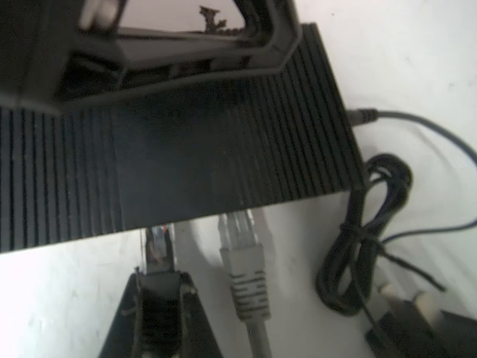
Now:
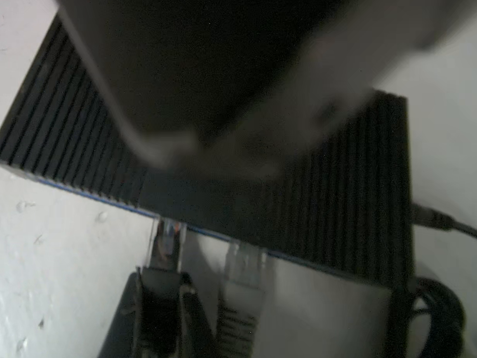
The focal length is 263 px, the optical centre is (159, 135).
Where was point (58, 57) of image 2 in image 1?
moved
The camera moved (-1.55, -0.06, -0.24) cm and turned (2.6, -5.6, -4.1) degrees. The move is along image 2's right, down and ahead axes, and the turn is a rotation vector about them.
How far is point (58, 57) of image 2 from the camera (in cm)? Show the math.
Match in image 1: it moved, so can't triangulate
Depth by eye ≈ 10.1 cm
